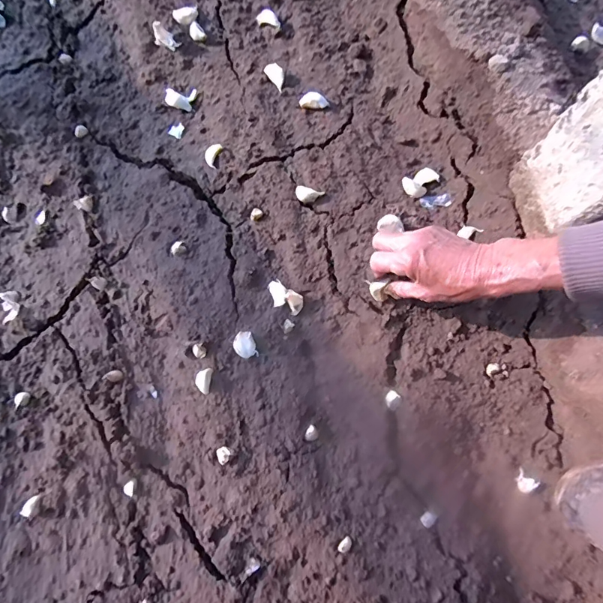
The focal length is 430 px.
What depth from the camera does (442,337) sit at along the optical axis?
51.8cm

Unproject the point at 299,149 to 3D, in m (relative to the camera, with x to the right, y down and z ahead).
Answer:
(-0.003, -0.208, 0.586)

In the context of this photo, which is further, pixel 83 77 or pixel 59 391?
pixel 83 77

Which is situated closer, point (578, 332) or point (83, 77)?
point (578, 332)

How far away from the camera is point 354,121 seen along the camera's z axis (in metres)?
0.61

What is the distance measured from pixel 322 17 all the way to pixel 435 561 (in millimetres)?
763

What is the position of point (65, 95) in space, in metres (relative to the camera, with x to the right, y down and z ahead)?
(-0.356, -0.311, 0.647)

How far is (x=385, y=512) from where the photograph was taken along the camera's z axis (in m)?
0.49

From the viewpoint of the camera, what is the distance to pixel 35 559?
47.0 cm

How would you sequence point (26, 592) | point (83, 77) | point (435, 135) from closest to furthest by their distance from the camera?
1. point (26, 592)
2. point (435, 135)
3. point (83, 77)

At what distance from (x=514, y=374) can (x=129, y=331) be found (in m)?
0.47

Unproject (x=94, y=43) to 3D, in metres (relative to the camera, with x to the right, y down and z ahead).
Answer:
(-0.322, -0.401, 0.666)

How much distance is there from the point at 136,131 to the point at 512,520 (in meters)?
0.71

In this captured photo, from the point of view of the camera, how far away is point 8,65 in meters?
0.66

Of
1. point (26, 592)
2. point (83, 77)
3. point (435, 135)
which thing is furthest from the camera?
point (83, 77)

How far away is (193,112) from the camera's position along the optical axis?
2.068 ft

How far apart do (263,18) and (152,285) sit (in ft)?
1.47

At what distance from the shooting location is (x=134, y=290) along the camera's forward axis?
56.5cm

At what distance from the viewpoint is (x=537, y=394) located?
19.28 inches

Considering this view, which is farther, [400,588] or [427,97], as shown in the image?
[427,97]

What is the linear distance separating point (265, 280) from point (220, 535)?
0.980ft

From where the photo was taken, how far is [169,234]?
1.869 feet

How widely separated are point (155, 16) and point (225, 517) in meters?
0.72
